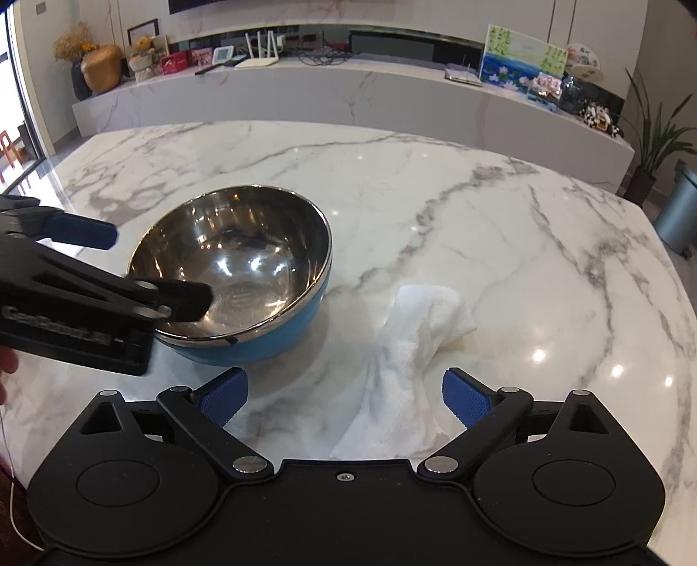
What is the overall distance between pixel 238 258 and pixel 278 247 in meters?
0.030

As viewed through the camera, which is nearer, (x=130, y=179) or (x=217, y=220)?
(x=217, y=220)

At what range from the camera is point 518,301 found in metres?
0.248

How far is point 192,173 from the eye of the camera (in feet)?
1.202

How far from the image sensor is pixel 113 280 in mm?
88

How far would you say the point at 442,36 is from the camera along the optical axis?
111.0 cm

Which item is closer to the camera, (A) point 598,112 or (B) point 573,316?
(B) point 573,316

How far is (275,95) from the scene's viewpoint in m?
1.254

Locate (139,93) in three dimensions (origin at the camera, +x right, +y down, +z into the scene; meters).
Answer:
(-1.192, -1.148, 1.325)

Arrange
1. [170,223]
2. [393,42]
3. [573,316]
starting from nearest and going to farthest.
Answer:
1. [170,223]
2. [573,316]
3. [393,42]

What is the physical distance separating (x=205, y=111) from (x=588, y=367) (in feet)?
5.838

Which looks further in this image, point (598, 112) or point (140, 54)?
point (140, 54)

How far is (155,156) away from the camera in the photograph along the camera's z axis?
0.410 meters

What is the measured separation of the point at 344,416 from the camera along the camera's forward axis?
0.621ft

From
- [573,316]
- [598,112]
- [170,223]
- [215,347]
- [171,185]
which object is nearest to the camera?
[215,347]

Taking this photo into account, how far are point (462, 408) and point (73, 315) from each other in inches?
5.28

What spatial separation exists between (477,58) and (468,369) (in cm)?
159.6

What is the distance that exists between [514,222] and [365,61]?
1.338 m

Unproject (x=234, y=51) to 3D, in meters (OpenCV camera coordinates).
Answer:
(-0.592, -1.271, 1.292)

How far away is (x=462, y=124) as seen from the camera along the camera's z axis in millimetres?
1165

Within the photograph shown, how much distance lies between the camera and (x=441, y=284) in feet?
0.844

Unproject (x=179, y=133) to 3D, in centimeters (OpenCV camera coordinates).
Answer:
(-29.2, -27.9, 46.4)

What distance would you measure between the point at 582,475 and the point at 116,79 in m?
2.534
